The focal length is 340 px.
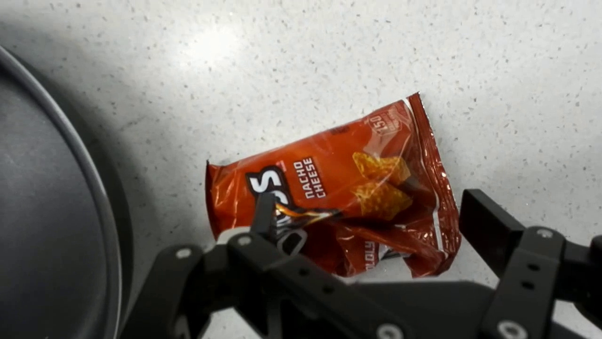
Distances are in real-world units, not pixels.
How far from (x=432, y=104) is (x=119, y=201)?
206 millimetres

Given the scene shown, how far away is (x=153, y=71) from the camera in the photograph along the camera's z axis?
0.216 metres

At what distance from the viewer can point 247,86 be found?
8.81 inches

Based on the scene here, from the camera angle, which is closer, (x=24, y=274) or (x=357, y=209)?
(x=357, y=209)

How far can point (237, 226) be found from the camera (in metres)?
0.192

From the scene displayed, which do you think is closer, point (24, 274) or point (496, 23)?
point (24, 274)

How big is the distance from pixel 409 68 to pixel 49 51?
0.750 ft

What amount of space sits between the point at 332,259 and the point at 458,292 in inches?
4.57

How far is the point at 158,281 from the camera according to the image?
93 millimetres

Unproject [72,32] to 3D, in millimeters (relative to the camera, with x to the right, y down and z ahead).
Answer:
(-141, -81, 208)

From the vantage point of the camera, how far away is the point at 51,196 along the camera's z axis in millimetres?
211

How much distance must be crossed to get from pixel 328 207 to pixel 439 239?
0.069 m

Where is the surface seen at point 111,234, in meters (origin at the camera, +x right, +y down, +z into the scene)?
(-0.092, 0.033, 0.164)

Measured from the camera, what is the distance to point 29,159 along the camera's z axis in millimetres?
208

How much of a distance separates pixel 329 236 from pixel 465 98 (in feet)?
0.462

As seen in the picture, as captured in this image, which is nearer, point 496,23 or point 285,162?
point 285,162

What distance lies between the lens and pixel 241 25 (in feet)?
0.723

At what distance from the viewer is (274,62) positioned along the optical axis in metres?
0.225

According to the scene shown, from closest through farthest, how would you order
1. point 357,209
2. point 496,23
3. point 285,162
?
point 357,209 < point 285,162 < point 496,23

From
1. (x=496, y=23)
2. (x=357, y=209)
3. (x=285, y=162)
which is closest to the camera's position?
(x=357, y=209)

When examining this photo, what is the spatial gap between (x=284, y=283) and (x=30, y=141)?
8.08 inches

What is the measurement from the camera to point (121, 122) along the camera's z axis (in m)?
0.216

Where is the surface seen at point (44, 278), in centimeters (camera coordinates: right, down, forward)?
(-16.1, 7.0, 21.4)
